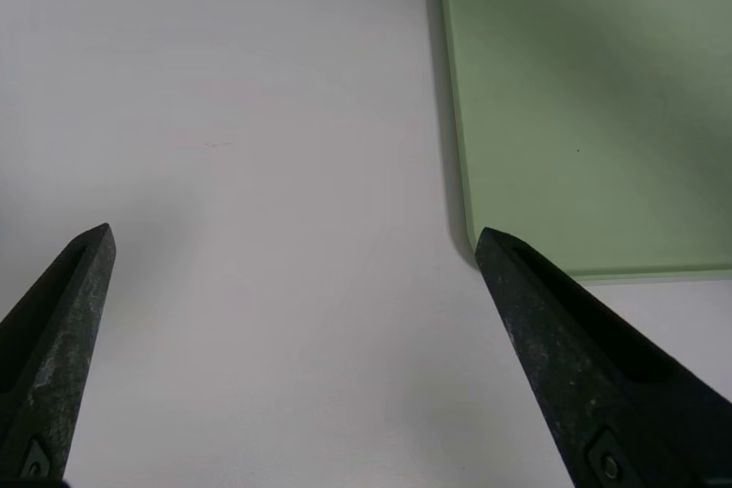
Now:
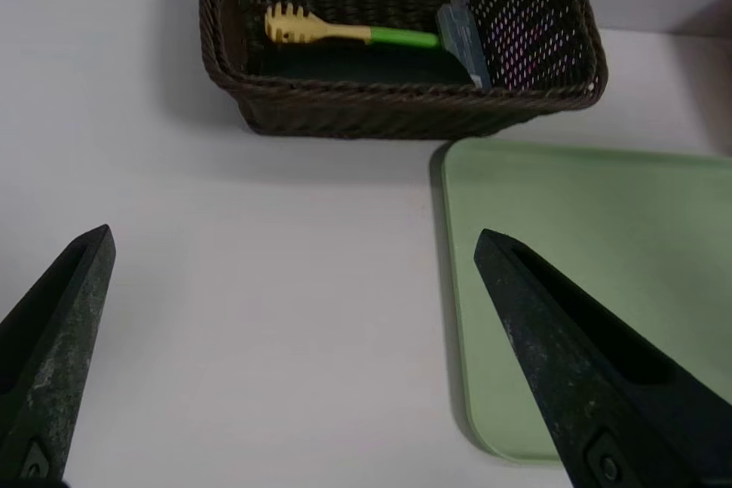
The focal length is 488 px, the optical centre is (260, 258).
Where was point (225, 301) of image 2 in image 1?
[169, 125]
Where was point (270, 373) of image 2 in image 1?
[233, 208]
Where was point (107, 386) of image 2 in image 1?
[32, 240]
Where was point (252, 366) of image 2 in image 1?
[211, 201]
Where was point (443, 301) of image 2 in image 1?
[436, 107]
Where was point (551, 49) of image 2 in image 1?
out of view
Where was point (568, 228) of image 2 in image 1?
[584, 10]
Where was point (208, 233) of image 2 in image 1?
[138, 40]
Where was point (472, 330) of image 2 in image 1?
[470, 140]
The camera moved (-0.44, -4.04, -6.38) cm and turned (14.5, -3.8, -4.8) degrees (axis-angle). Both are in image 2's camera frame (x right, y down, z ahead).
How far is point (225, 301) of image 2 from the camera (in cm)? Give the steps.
Same point in image 1: (169, 125)
Lens distortion: small
Without the rotation = (169, 125) rotated by (-14.5, 3.8, 4.8) degrees = (211, 247)
Parallax in y = 247 - 301 = -54 px
Pixels from centre = 247 - 258 = -11 px
Depth = (focal length * move down - pixels from centre * move ahead) / parallax = (488 * (-4.04) - (-11) * (-6.38)) / (-54) = (-1971.52 - 70.18) / (-54) = -2041.7 / (-54) = 37.8 cm
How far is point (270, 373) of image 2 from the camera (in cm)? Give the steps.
Same point in image 1: (233, 208)
Lens distortion: small
Without the rotation = (233, 208) rotated by (-14.5, 3.8, 4.8) degrees = (265, 331)
Parallax in y = 331 - 373 = -42 px
Pixels from centre = 331 - 258 = 73 px
Depth = (focal length * move down - pixels from centre * move ahead) / parallax = (488 * (-4.04) - 73 * (-6.38)) / (-42) = (-1971.52 - (-465.74)) / (-42) = -1505.78 / (-42) = 35.9 cm
